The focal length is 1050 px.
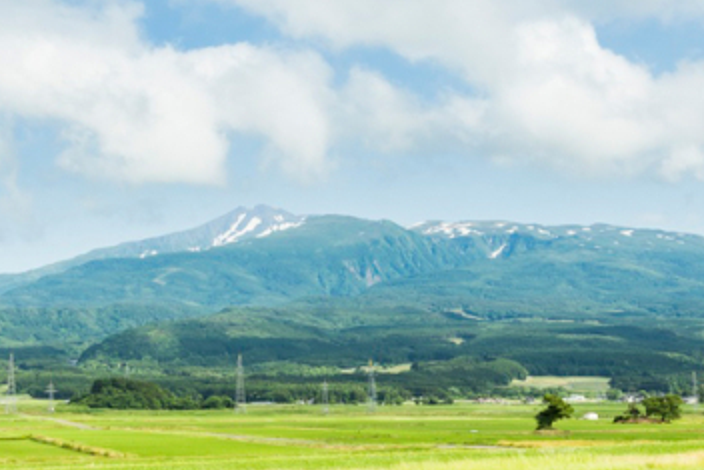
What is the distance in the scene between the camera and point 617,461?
40.2 m

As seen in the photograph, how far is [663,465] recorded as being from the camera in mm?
38147

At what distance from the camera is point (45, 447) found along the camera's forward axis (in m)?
79.1

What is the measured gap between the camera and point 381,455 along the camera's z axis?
5795cm

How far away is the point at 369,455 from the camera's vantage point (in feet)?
191

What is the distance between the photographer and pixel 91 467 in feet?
171

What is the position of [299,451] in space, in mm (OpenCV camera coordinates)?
(-3368, 13815, 67112)

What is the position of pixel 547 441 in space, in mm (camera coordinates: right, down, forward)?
(14281, 15102, 76510)

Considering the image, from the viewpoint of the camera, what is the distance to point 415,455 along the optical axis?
56.9 meters

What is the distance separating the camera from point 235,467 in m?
49.0

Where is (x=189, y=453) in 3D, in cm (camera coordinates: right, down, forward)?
(-1046, 1403, 6770)

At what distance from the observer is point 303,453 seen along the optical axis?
64.0m
